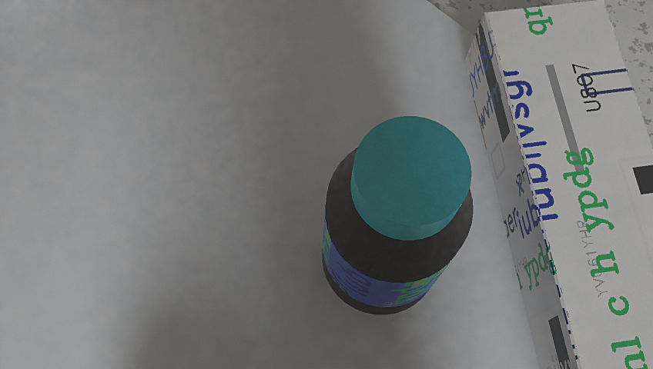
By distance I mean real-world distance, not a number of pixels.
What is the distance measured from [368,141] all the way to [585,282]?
0.091 metres

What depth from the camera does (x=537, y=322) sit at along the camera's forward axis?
0.803 feet

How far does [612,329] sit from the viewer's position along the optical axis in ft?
0.717

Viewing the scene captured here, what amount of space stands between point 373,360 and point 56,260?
0.393ft

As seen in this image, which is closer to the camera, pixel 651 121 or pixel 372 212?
pixel 372 212

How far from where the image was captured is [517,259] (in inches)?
10.12

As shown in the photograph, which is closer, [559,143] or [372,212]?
[372,212]

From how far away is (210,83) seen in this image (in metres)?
0.286

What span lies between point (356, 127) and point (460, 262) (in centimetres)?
6.6

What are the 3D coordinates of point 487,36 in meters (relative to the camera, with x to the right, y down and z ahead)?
(0.058, -0.054, 0.259)

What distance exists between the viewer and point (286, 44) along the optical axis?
293mm

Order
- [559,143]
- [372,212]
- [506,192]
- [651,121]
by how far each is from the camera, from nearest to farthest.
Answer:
[372,212], [559,143], [506,192], [651,121]

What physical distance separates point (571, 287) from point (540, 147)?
0.048m

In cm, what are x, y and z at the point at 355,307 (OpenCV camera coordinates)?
(1.0, 4.4, 25.4)

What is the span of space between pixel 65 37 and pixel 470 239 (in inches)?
7.12

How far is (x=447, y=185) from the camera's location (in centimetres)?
18.0

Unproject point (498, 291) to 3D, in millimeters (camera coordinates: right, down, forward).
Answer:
(62, 39, 259)

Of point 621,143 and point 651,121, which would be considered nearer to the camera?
point 621,143

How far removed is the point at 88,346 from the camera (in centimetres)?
24.9

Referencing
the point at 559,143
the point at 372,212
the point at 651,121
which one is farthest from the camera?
the point at 651,121

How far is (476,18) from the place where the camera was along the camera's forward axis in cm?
30.3

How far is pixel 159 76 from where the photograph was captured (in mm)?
287

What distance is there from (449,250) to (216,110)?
12.4 cm
